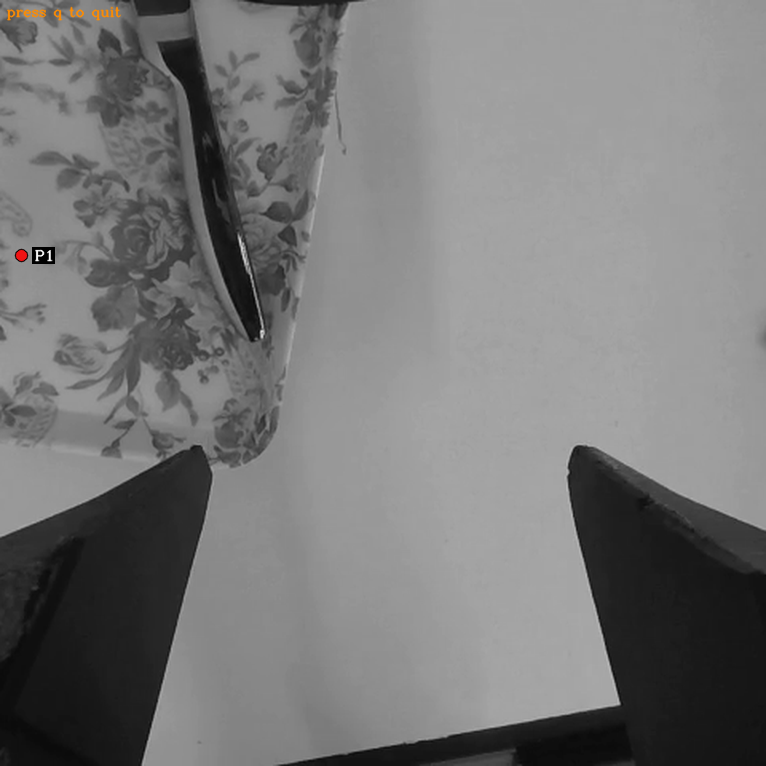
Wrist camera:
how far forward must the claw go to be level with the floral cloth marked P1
0.104 m
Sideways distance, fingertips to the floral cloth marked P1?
Left 0.136 m
